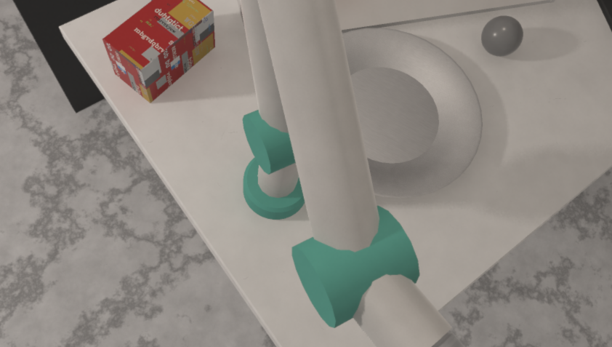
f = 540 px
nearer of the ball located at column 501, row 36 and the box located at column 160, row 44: the box
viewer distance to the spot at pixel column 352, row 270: 0.333 m
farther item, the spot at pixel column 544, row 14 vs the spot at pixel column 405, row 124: the spot at pixel column 544, row 14
